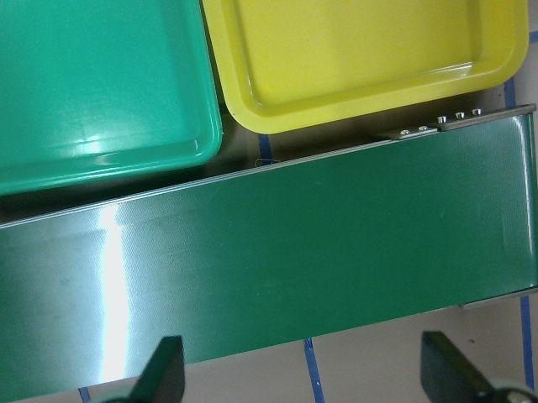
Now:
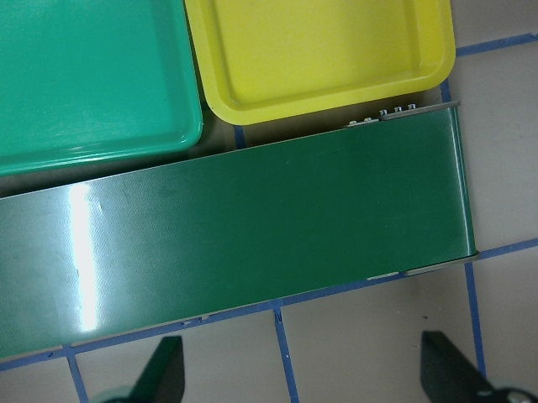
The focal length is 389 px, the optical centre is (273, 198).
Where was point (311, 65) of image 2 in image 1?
[350, 58]
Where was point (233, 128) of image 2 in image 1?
[257, 135]
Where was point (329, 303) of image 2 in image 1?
[365, 329]
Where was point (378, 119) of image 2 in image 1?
[437, 129]
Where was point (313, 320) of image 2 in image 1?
[348, 347]
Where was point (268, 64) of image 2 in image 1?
[299, 57]
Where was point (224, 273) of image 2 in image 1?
[251, 310]
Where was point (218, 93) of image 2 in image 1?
[240, 97]
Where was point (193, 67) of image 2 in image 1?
[210, 65]
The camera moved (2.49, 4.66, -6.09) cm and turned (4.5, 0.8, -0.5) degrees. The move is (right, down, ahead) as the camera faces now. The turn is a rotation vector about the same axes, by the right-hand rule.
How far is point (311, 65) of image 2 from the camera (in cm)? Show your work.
In image 1: (350, 58)
Lens distortion: small
Without the rotation = (350, 58) rotated by (-4.5, -0.8, 0.5) degrees = (344, 93)
Parallax in x = 344 - 311 = 33 px
Pixels from centre = 344 - 273 = 71 px
Depth = (focal length · move right - pixels from centre · move ahead) / parallax = (389 · 2.49 - 71 · (-6.09)) / 33 = (968.61 - (-432.39)) / 33 = 1401 / 33 = 42.5 cm
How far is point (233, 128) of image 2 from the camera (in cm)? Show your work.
In image 1: (257, 135)
Lens distortion: small
Without the rotation = (257, 135) rotated by (-4.5, -0.8, 0.5) degrees = (252, 166)
Parallax in y = 166 - 128 = 38 px
Pixels from centre = 166 - 198 = -32 px
Depth = (focal length · move down - pixels from centre · move ahead) / parallax = (389 · 4.66 - (-32) · (-6.09)) / 38 = (1812.74 - 194.88) / 38 = 1617.86 / 38 = 42.6 cm
